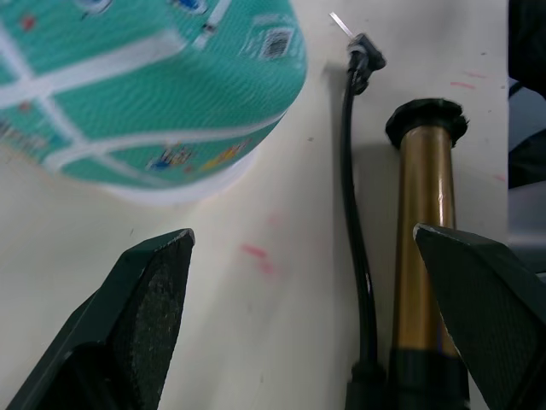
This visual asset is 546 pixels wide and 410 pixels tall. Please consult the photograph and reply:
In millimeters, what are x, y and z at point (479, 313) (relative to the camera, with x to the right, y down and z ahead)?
(46, 24, 73)

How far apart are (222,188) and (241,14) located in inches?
3.65

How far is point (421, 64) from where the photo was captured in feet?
0.94

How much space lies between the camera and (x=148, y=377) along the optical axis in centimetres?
6.7

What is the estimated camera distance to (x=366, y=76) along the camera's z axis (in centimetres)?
25.0

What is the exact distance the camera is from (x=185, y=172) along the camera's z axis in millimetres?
143

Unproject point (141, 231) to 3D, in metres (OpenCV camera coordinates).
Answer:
(-0.069, 0.014, 0.178)

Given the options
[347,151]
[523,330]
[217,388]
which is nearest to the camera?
[523,330]

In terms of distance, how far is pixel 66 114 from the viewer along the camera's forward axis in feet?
0.32

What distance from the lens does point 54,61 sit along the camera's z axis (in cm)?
9.0

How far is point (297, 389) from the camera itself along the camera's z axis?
5.67 inches

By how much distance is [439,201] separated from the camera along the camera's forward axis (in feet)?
0.58

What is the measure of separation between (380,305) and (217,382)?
0.282 ft

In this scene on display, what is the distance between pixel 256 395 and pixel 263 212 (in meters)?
0.09

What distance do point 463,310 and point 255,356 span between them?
9.8cm

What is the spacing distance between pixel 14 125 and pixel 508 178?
10.74 inches

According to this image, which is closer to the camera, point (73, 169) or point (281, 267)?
point (73, 169)

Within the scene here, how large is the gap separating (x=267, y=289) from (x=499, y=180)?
0.572 feet

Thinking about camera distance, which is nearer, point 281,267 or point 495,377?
point 495,377

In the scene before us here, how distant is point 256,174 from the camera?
0.20m

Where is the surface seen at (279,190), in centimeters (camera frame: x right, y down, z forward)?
(0.5, -0.8, 20.0)

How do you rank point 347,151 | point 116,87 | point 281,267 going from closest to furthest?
point 116,87
point 281,267
point 347,151

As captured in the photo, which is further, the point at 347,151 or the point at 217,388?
the point at 347,151
